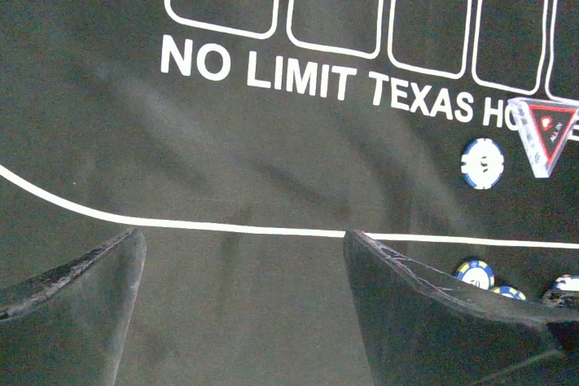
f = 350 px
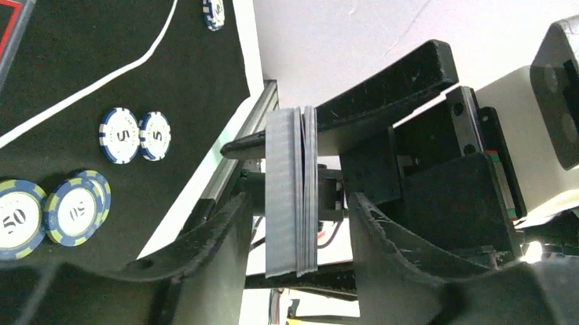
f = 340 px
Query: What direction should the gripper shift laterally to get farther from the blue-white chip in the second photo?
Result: Right.
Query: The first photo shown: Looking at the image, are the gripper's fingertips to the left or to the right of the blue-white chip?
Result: Left.
